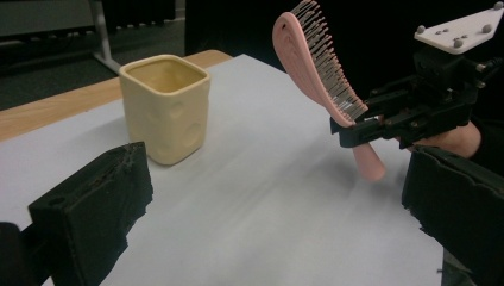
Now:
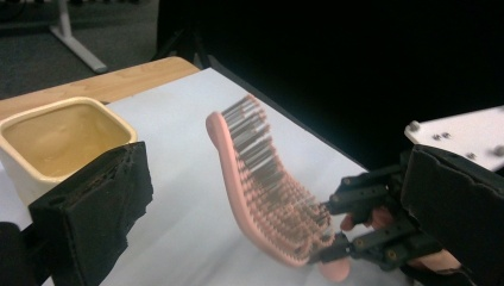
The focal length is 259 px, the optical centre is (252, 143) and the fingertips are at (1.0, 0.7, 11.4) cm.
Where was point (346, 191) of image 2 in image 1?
[375, 97]
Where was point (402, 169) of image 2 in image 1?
[418, 75]
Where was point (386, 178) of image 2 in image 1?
[406, 84]
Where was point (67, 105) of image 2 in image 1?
[156, 60]
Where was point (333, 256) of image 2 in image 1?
[368, 135]
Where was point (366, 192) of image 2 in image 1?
[391, 94]
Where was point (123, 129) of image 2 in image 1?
[199, 72]
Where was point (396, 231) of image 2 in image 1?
[416, 112]
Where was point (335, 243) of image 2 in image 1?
[372, 124]
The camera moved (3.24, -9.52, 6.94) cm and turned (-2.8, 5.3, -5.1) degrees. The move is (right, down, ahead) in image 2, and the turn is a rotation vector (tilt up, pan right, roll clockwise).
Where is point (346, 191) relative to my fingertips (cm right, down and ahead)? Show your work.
Match in image 1: (375, 97)
Lens distortion: small
With the camera's turn undone = (375, 97) rotated by (2.8, -5.3, 5.1) degrees = (352, 96)
Shift in y = 96 − 191 = -95 px
Pixels from centre = 96 − 143 = -47 px
Depth = (focal length × move down − pixels from centre × move ahead) ÷ shift = (259 × (-9.52) − (-47) × 6.94) ÷ (-95) = (-2465.68 − (-326.18)) ÷ (-95) = -2139.5 ÷ (-95) = 22.5 cm
Right of the camera = (x − centre x) × depth ÷ focal length = (346 − 252) × 22.5 ÷ 259 = 8.2 cm
Down from the camera = (y − centre y) × depth ÷ focal length = (191 − 143) × 22.5 ÷ 259 = 4.2 cm
Offset = (right, down, depth) − fingertips = (8.2, 4.2, 22.5) − (1.0, 0.7, 11.4) = (7.2, 3.5, 11.1) cm
Would closing now pinch that exact spot? no
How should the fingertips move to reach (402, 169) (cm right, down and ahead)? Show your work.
Match in image 1: (418, 75)
Lens distortion: small
With the camera's turn undone = (418, 75) rotated by (2.8, -5.3, 5.1) degrees = (393, 79)
Shift in y = 79 − 169 = -90 px
Pixels from centre = 79 − 143 = -64 px
Depth = (focal length × move down − pixels from centre × move ahead) ÷ shift = (259 × (-9.52) − (-64) × 6.94) ÷ (-90) = (-2465.68 − (-444.16)) ÷ (-90) = -2021.52 ÷ (-90) = 22.5 cm
Right of the camera = (x − centre x) × depth ÷ focal length = (402 − 252) × 22.5 ÷ 259 = 13.0 cm
Down from the camera = (y − centre y) × depth ÷ focal length = (169 − 143) × 22.5 ÷ 259 = 2.3 cm
Offset = (right, down, depth) − fingertips = (13.0, 2.3, 22.5) − (1.0, 0.7, 11.4) = (12.0, 1.6, 11.1) cm
Would closing now pinch that exact spot? no
